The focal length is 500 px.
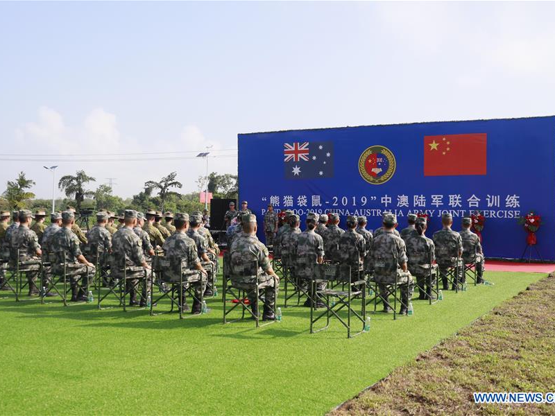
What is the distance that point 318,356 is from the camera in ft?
18.2

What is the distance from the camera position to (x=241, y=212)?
55.4ft

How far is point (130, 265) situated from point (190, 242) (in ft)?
4.52

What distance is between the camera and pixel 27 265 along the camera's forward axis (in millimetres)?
9415

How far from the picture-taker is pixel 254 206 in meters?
21.4

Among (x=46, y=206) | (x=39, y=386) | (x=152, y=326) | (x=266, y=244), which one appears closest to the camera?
(x=39, y=386)

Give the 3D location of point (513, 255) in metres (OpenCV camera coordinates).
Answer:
(7.81, 1.57, 16.65)

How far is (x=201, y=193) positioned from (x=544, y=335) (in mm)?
31791

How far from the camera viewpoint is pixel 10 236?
9.81 meters

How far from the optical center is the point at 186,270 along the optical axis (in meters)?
7.95

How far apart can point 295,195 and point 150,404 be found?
16.6 meters

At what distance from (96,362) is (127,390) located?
3.37ft

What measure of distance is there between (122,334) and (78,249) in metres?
2.87

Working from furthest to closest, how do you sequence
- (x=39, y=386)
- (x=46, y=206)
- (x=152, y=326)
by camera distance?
1. (x=46, y=206)
2. (x=152, y=326)
3. (x=39, y=386)

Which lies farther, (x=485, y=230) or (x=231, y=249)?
(x=485, y=230)

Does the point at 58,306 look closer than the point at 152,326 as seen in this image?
No

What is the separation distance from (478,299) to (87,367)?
7253 mm

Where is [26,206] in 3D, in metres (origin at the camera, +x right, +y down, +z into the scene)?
(-20.89, -0.08, 41.29)

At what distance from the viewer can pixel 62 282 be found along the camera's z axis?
11.5 metres

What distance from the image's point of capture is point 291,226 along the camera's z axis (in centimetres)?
948

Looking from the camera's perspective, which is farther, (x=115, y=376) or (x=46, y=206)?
(x=46, y=206)

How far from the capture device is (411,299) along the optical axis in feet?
29.2

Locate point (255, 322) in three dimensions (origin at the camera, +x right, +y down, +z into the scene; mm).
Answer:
(-328, 1712, 7500)
